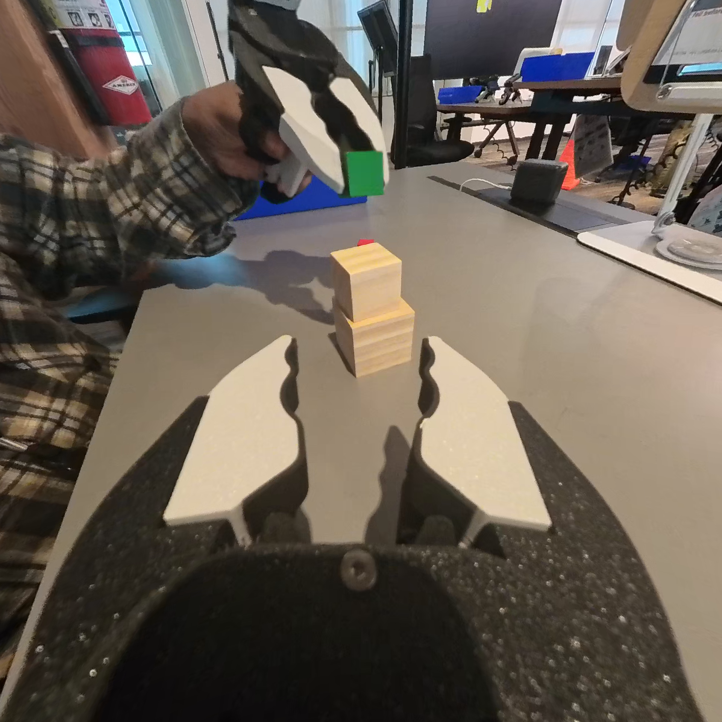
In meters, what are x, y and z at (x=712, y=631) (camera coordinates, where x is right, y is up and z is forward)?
(0.150, -0.116, 0.130)

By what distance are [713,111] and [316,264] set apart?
1.439 feet

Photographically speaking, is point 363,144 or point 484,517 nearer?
point 484,517

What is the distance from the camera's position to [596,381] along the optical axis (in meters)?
0.24

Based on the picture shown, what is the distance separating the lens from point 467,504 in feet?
0.21

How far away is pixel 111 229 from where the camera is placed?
33.9 centimetres

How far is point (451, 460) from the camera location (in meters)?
0.07

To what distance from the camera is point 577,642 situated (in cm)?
4.2

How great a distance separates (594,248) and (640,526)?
37.5 centimetres

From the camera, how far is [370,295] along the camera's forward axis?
0.21 metres

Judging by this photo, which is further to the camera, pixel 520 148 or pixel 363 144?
pixel 520 148

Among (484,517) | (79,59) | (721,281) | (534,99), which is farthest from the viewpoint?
(534,99)

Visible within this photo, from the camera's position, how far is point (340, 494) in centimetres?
18.0

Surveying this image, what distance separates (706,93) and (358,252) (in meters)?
0.39

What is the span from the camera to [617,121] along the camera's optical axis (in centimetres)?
293.8

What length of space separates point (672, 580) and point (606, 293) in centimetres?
28.1

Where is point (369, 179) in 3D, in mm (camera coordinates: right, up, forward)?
(6, 118, 197)
